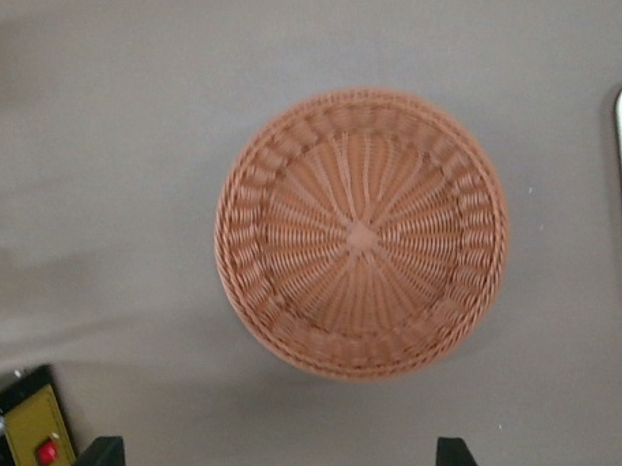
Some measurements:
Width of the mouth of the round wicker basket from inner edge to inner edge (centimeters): 27.4
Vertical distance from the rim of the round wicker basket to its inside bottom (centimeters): 4.4
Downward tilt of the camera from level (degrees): 85
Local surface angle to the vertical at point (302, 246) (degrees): 89
